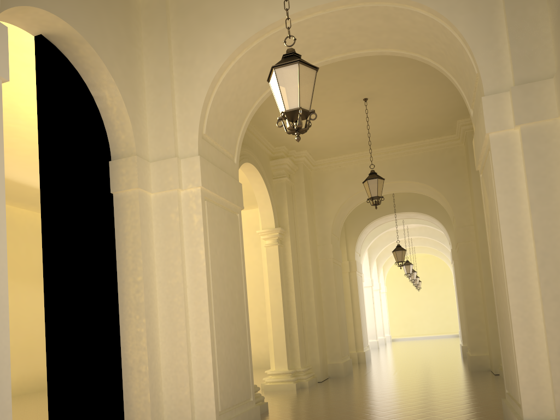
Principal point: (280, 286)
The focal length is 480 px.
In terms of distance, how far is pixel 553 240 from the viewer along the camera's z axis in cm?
500

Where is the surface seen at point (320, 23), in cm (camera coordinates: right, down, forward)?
(54, -353, 643)

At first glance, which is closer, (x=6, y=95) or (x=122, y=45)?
(x=122, y=45)

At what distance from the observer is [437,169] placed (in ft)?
45.0

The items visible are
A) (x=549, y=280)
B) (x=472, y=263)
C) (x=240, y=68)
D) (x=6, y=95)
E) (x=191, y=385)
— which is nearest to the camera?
(x=549, y=280)

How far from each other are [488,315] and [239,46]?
9076 millimetres

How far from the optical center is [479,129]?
5822 mm

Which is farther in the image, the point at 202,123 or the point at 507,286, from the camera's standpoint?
the point at 202,123

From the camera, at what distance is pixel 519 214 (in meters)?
5.21

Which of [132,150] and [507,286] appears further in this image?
[132,150]

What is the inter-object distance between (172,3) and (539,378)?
677 cm

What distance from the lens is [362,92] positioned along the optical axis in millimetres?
10501

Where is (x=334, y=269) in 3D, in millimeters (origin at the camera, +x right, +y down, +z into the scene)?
(1662, -505, 14631)

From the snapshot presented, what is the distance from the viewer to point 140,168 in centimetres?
632

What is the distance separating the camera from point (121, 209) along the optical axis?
250 inches

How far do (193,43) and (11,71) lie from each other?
442 centimetres

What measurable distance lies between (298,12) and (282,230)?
6.96 m

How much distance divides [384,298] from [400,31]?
96.0 feet

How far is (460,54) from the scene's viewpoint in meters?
5.94

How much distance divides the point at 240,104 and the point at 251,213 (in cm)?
1300

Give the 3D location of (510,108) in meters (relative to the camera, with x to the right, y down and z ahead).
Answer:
(2.53, -1.96, 5.27)

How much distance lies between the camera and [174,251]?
21.0 ft

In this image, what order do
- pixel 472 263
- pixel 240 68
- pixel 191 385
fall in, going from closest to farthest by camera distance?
pixel 191 385, pixel 240 68, pixel 472 263
